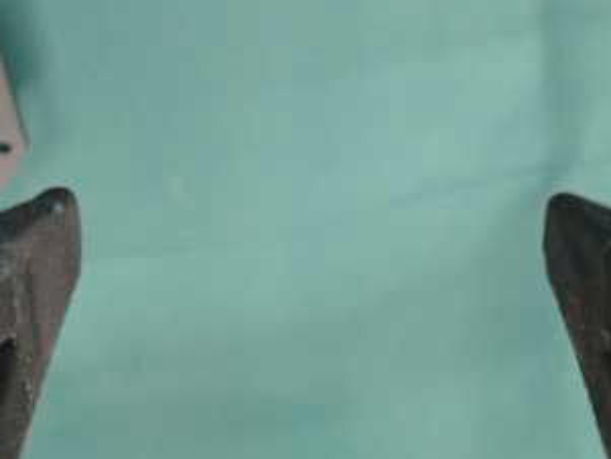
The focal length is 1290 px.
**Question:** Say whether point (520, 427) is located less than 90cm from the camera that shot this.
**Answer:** yep

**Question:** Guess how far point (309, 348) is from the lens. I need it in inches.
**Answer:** 19.8in

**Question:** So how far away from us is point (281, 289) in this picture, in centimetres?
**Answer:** 48.9cm

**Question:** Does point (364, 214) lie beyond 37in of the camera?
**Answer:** nope

